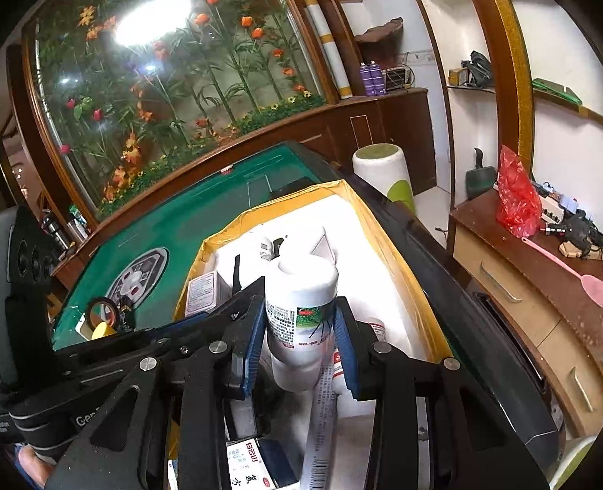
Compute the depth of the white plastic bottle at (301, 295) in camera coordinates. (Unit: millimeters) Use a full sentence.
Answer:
The estimated depth of the white plastic bottle at (301, 295) from the camera is 96 mm.
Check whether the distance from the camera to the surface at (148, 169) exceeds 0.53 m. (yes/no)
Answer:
Yes.
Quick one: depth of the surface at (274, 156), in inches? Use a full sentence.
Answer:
The range from the camera to the surface at (274, 156) is 24.6 in.
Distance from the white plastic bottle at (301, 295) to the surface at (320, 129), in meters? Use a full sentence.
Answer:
The white plastic bottle at (301, 295) lies at a distance from the surface at (320, 129) of about 1.405 m.
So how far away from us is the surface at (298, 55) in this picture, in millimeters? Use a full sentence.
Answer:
From the viewpoint of this photo, the surface at (298, 55) is 1098 mm away.
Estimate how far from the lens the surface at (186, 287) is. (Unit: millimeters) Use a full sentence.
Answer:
The surface at (186, 287) appears at a camera distance of 220 mm.
